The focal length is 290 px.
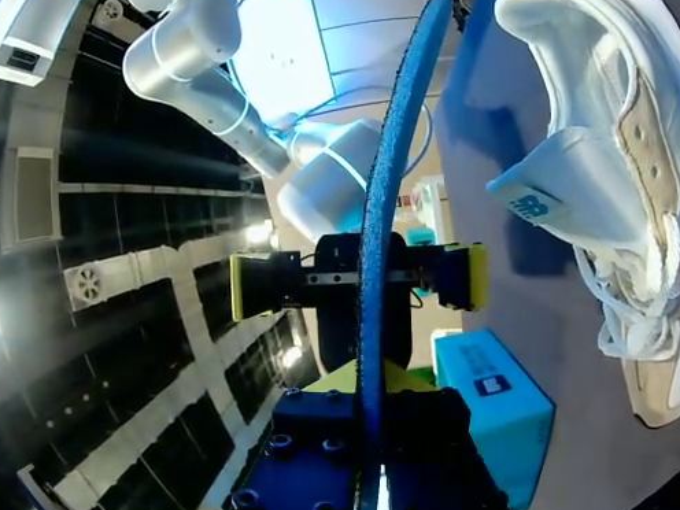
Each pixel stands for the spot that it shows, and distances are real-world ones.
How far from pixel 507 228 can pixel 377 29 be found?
223.5 centimetres

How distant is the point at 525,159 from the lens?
0.081 metres

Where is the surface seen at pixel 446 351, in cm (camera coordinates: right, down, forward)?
(22.6, 21.1, 57.3)

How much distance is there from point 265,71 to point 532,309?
1944 mm

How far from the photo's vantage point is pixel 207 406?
3993mm

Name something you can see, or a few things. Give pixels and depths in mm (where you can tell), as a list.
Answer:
- insole (395,136): 72 mm
- shoe (621,189)

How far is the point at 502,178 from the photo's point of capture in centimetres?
9.4

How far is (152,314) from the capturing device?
11.440ft

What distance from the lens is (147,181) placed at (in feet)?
11.479

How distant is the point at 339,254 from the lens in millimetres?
189

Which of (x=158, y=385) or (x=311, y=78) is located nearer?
(x=311, y=78)

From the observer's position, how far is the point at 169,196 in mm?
4019

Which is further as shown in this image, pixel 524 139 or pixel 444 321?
pixel 444 321

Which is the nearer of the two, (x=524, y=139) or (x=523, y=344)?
(x=524, y=139)

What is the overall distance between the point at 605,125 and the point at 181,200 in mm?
5088

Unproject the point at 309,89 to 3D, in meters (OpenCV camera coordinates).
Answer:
(-0.227, -1.077, 1.677)

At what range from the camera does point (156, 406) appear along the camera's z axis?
10.095 feet

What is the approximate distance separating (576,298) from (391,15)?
252.0cm
